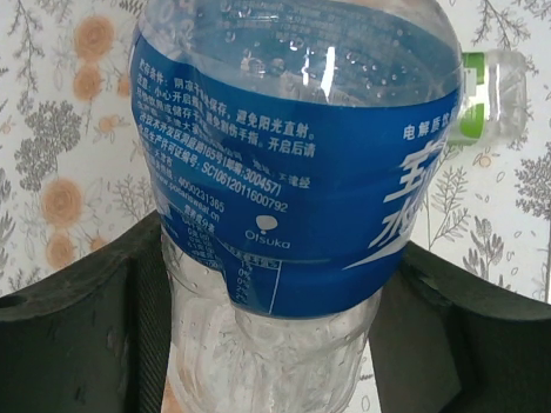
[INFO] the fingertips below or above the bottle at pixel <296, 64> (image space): below
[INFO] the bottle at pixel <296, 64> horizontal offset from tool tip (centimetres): 0.4 right
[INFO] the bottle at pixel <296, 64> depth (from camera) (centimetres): 6.7
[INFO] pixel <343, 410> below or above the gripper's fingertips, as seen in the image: below
